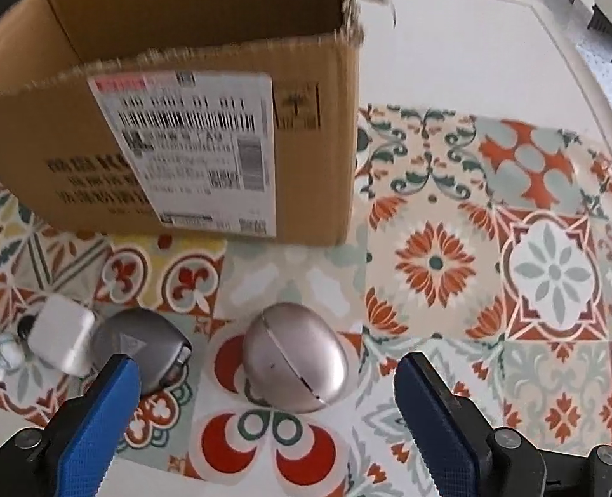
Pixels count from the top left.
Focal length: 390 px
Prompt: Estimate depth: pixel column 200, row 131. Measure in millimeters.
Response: Around 155 millimeters.

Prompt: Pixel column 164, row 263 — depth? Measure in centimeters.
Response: Maybe 25.3 centimeters.

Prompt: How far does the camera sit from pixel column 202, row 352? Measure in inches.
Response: Its depth is about 8.9 inches.

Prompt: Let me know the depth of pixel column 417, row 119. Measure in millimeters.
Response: Its depth is about 300 millimeters.

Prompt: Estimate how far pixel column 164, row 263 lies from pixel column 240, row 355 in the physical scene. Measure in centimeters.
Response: It's about 8.4 centimeters.

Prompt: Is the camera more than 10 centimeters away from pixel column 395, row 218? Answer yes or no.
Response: yes

